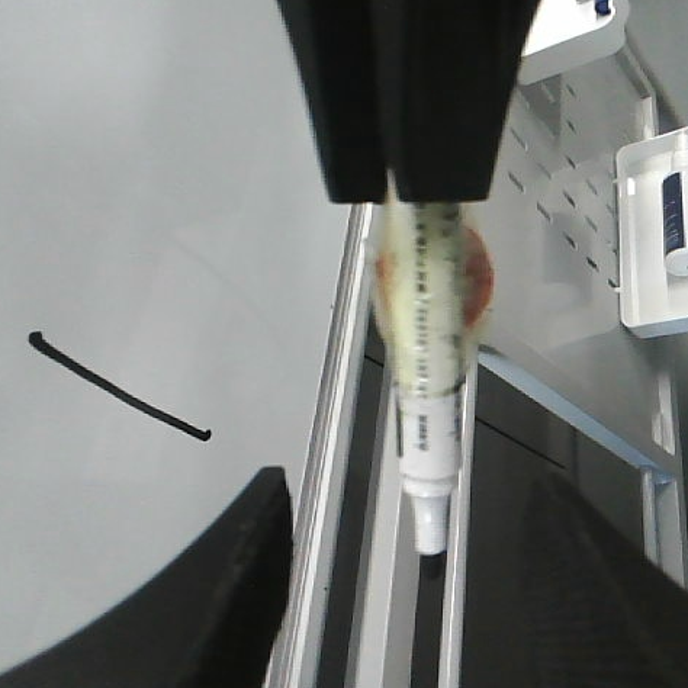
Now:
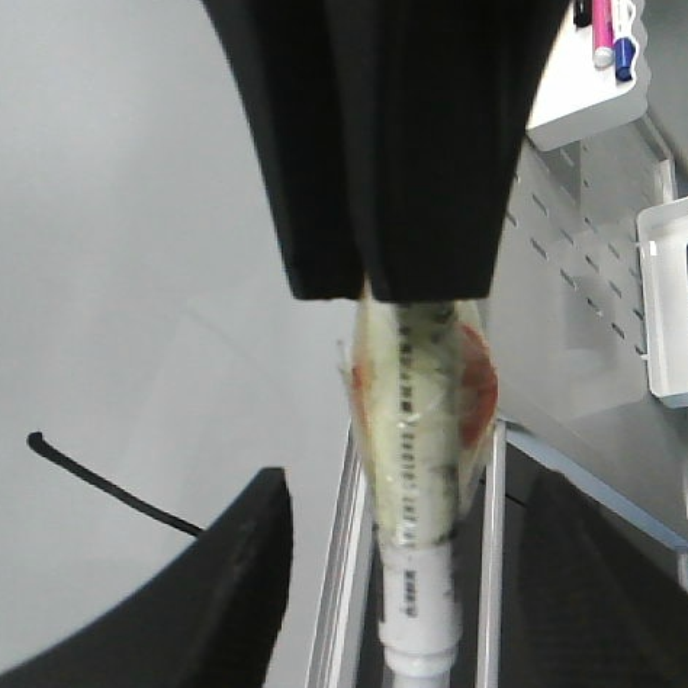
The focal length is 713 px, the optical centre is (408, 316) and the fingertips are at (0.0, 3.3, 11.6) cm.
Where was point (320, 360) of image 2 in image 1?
[301, 288]
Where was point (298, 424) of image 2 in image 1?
[280, 347]
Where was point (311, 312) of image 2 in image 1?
[293, 244]
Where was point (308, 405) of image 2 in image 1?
[290, 329]
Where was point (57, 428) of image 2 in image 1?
[55, 331]
